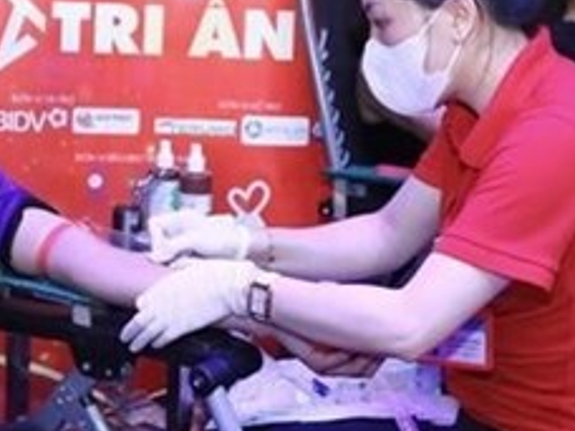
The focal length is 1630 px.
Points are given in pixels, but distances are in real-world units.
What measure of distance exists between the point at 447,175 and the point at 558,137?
1.19ft

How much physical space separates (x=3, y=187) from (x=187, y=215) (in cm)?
29

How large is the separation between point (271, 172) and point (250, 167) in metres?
0.04

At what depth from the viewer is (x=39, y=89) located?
2858 mm

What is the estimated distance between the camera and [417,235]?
224 cm

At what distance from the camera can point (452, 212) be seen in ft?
6.71

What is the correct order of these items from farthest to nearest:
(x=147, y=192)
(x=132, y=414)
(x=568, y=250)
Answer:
1. (x=147, y=192)
2. (x=132, y=414)
3. (x=568, y=250)

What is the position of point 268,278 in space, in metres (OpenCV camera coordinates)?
(-0.02, 0.07, 1.90)

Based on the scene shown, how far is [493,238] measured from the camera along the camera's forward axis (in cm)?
178

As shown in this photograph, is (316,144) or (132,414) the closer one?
(132,414)

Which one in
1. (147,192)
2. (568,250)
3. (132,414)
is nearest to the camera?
(568,250)

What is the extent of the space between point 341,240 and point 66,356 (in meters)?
0.82

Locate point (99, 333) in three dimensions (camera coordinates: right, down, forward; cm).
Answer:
(-22, 14, 195)

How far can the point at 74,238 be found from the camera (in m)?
2.06

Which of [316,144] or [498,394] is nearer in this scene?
[498,394]

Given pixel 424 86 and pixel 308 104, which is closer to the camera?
pixel 424 86

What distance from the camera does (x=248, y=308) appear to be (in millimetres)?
1895

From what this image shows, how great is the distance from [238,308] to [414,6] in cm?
42

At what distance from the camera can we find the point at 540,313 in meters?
1.91

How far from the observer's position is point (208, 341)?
1.85 metres

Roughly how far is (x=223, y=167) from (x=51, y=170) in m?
0.32

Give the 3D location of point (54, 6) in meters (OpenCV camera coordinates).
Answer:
(-0.41, -0.36, 2.84)

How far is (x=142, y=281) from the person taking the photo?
2.00m
